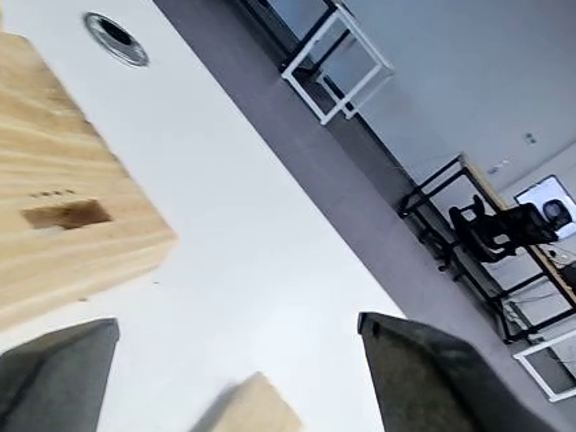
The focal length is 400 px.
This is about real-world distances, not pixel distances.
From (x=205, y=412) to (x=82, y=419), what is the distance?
0.106 meters

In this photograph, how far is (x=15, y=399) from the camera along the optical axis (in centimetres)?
5.4

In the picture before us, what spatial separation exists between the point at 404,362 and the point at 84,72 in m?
0.292

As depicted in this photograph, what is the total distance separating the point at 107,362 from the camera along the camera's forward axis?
89 millimetres

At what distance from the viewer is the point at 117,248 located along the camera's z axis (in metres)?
0.167

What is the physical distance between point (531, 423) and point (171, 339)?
15.5cm

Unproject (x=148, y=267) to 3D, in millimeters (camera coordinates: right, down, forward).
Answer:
(-70, 25, 196)

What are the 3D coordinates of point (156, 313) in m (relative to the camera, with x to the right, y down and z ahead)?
(-0.063, 0.047, 0.185)

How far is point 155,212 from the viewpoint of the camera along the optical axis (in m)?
0.204

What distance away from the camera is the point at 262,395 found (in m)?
0.178

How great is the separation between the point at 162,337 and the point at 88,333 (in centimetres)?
10.5

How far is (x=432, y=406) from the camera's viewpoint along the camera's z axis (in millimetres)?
66

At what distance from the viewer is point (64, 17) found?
30.9 cm

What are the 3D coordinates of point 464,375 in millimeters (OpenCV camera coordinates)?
(28, 26, 64)

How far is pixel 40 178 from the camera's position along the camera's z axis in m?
0.161

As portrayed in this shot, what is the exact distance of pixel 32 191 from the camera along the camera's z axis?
15.2 cm
